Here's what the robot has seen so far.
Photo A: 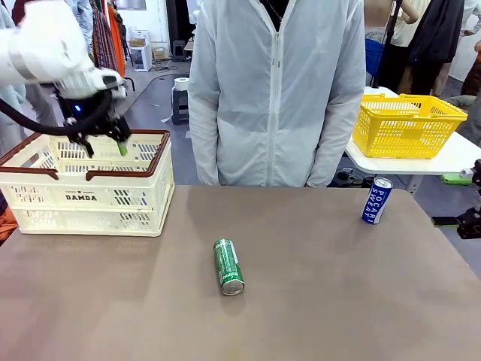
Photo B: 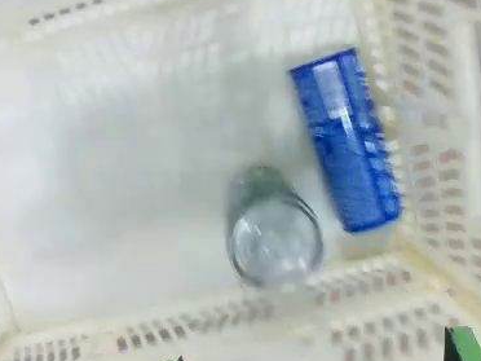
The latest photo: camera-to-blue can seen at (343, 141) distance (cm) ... 31
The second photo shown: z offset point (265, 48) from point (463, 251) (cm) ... 7
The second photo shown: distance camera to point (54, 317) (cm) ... 36
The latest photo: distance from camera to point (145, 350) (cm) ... 31
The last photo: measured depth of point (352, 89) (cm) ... 31
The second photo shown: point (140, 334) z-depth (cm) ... 33
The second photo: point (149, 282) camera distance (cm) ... 36
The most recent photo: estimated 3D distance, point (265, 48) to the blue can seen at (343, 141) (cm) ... 9
